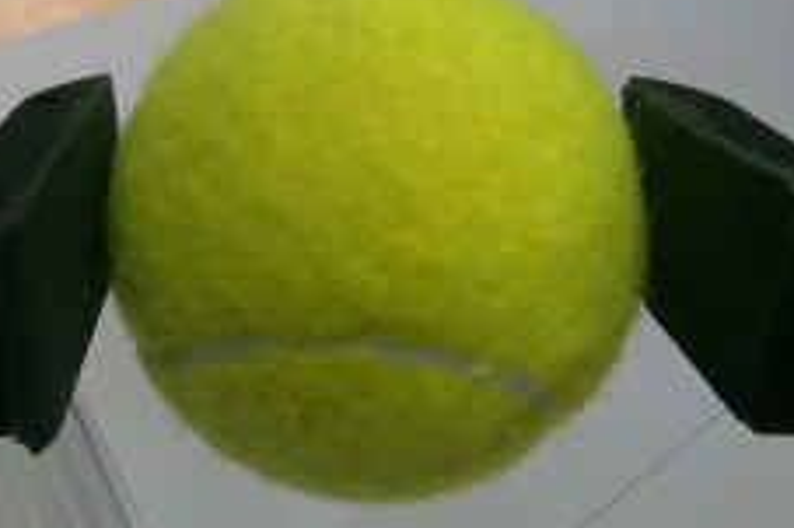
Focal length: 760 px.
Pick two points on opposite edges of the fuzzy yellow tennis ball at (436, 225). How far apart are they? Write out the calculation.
Real span ≈ 6.1 cm
Endpoints: (117, 252), (640, 208)
Apparent span = √((640 − 117)² + (252 − 208)²) = 525 px
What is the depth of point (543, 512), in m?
0.234
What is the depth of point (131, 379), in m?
0.248
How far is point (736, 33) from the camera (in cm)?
40.9
